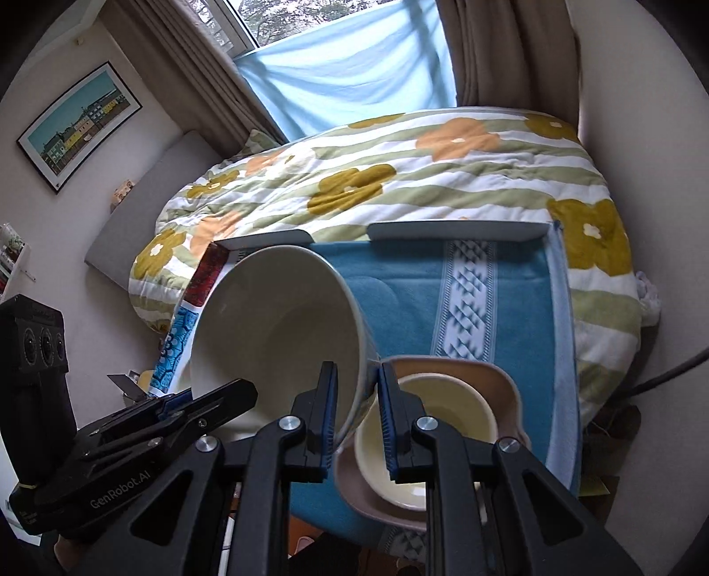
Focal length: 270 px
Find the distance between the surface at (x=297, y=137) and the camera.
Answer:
151.1 cm
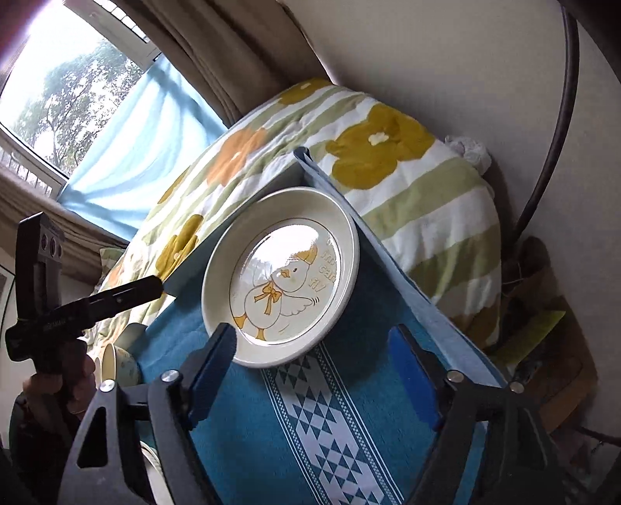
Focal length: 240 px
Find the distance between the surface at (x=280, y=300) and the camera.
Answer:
22.4 cm
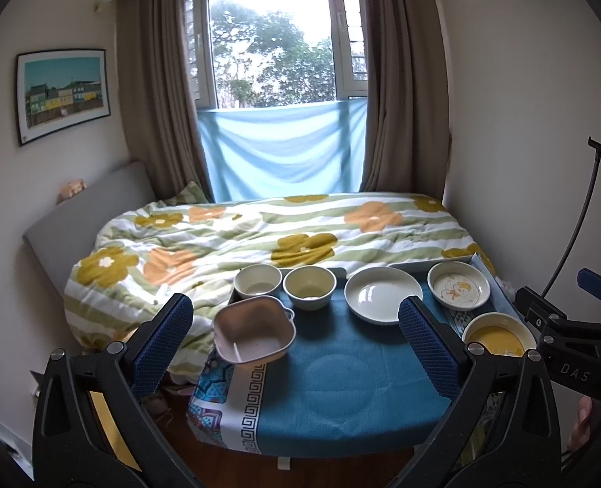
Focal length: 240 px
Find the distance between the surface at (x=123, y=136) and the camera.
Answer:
125.3 cm
